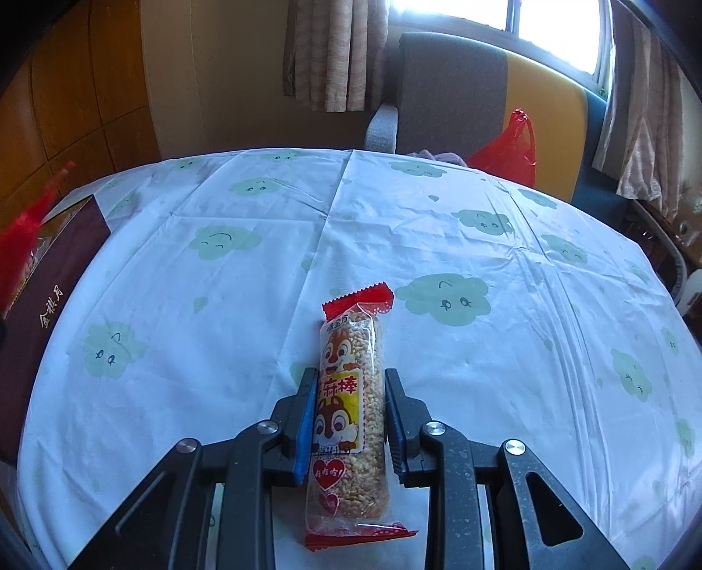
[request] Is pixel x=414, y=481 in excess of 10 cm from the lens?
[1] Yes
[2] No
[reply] 2
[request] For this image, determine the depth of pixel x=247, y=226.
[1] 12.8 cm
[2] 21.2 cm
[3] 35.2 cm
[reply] 2
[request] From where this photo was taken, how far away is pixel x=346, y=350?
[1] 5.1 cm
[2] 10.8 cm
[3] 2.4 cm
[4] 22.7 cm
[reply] 2
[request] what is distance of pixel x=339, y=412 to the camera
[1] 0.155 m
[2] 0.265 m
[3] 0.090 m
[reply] 3
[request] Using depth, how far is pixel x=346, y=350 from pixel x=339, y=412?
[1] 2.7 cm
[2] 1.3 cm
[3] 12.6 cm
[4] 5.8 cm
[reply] 1
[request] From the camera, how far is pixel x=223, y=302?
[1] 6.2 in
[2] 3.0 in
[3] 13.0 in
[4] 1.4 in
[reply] 1
